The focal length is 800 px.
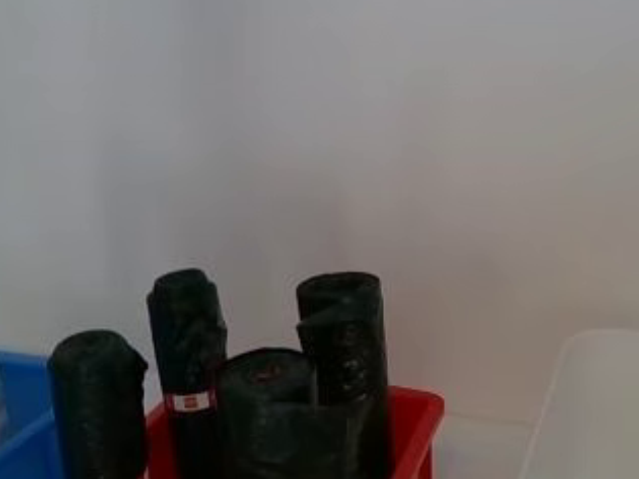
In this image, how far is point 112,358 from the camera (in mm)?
378

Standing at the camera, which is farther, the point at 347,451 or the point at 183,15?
the point at 183,15

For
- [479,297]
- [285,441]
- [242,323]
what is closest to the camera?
[285,441]

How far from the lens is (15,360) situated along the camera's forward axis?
59.2 centimetres

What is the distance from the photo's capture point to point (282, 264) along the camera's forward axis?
2.076 feet

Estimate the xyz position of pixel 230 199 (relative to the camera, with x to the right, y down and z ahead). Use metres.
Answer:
(-0.067, -0.030, 0.633)

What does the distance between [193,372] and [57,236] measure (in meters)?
0.29

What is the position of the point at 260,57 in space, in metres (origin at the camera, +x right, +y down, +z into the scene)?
(-0.040, -0.128, 0.585)

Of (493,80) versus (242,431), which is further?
(493,80)

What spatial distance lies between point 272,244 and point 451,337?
0.16 m

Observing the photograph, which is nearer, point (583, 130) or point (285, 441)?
point (285, 441)

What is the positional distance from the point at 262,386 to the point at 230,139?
0.31m

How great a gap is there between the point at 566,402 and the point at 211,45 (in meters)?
0.35

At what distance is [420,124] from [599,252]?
0.15 m

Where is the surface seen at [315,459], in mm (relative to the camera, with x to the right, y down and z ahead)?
(-1, 96, 345)

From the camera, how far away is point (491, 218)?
21.83 inches

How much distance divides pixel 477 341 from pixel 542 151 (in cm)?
15.4

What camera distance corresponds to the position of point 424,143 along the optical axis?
557 mm

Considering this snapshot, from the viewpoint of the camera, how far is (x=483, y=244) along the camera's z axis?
1.848ft

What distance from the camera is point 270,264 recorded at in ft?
2.09

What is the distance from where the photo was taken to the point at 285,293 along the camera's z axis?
0.64 meters

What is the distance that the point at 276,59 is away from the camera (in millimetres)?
581

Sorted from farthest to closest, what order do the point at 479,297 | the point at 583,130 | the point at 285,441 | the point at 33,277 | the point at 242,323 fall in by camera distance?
the point at 33,277 → the point at 242,323 → the point at 479,297 → the point at 583,130 → the point at 285,441
